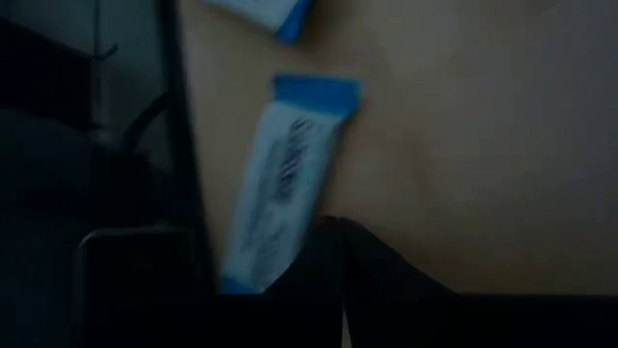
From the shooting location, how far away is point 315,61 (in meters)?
0.120

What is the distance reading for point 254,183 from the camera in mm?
122

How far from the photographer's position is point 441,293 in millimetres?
58

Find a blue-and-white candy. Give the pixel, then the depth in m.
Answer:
(280, 184), 0.116 m

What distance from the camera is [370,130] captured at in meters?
0.104

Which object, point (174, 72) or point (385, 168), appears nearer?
point (385, 168)

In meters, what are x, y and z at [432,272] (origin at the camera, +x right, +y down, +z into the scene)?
(0.034, 0.027, 0.088)

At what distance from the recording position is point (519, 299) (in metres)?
0.035

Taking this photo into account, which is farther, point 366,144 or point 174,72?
point 174,72

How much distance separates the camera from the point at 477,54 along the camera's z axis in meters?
0.089

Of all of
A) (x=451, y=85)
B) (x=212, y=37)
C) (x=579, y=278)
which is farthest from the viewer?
(x=212, y=37)

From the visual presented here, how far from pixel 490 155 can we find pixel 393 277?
0.045 m

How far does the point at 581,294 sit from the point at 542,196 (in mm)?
23

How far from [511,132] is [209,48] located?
138 mm

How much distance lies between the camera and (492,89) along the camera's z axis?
8.6cm

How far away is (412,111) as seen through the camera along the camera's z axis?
97 millimetres

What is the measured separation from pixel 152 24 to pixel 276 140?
12.9 cm

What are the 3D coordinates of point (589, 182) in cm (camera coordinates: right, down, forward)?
(6.4, 0.1, 7.3)
